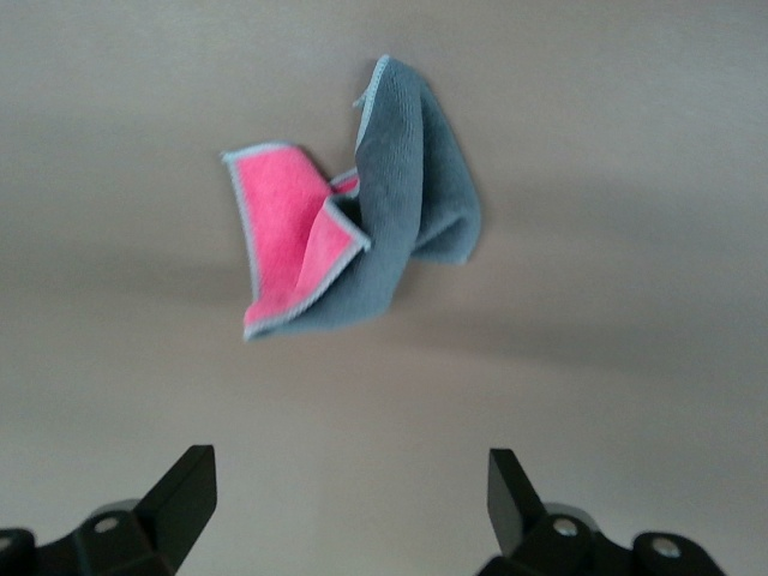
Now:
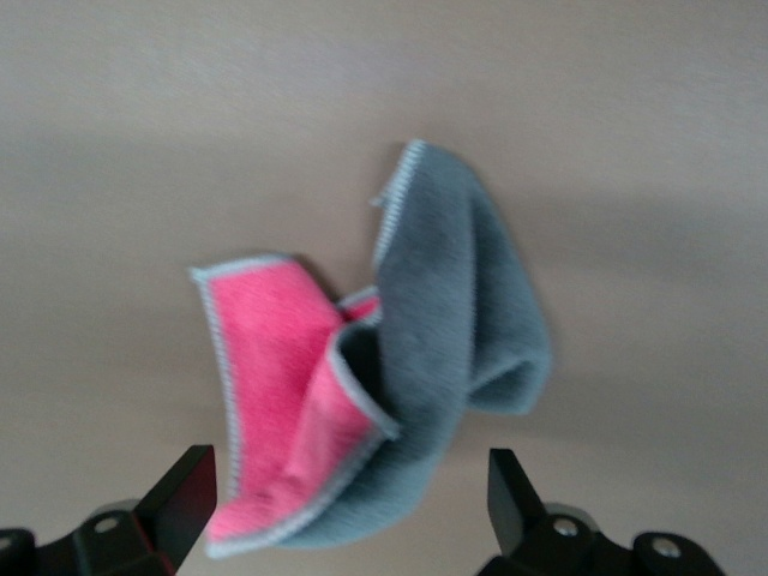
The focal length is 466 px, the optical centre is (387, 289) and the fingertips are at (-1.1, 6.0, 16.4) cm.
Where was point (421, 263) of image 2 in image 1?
[388, 140]
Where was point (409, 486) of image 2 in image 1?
[378, 288]
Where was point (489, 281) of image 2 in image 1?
[436, 160]
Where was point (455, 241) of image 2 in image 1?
[411, 124]
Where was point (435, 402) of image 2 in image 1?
[396, 230]
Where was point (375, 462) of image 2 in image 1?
[356, 269]
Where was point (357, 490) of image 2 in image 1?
[343, 286]
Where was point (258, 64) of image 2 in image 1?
out of view
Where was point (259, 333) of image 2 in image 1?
[273, 198]
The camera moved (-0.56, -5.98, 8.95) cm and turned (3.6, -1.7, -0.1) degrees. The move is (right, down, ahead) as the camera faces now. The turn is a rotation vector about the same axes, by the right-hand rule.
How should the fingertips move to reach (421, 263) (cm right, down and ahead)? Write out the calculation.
Match in image 1: (388, 140)
Lens distortion: small
With the camera's turn undone = (388, 140) rotated by (-3.6, 1.7, 0.1) degrees = (402, 172)
Shift in y = 172 - 263 = -91 px
Pixels from centre = 172 - 289 = -117 px
Depth = (focal length × move down - pixels from centre × move ahead) / shift = (466 × (-5.98) - (-117) × 8.95) / (-91) = (-2786.68 - (-1047.15)) / (-91) = -1739.53 / (-91) = 19.1 cm
Right of the camera = (x - centre x) × depth / focal length = (421 - 387) × 19.1 / 466 = 1.4 cm
Down from the camera = (y - centre y) × depth / focal length = (263 - 289) × 19.1 / 466 = -1.1 cm
From the fingertips = (right, down, depth) - fingertips = (1.4, -1.1, 19.1) - (-1.1, 6.0, 16.4) = (2.5, -7.1, 2.7) cm
Would the fingertips close on that exact spot? no
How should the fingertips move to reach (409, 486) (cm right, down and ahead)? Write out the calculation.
Match in image 1: (378, 288)
Lens distortion: small
With the camera's turn undone = (378, 288) rotated by (-3.6, 1.7, 0.1) degrees = (392, 317)
Shift in y = 317 - 486 = -169 px
Pixels from centre = 317 - 289 = 28 px
Depth = (focal length × move down - pixels from centre × move ahead) / shift = (466 × (-5.98) - 28 × 8.95) / (-169) = (-2786.68 - 250.6) / (-169) = -3037.28 / (-169) = 18.0 cm
Right of the camera = (x - centre x) × depth / focal length = (409 - 387) × 18.0 / 466 = 0.8 cm
Down from the camera = (y - centre y) × depth / focal length = (486 - 289) × 18.0 / 466 = 7.6 cm
From the fingertips = (right, down, depth) - fingertips = (0.8, 7.6, 18.0) - (-1.1, 6.0, 16.4) = (1.9, 1.6, 1.6) cm
Would the fingertips close on that exact spot? no
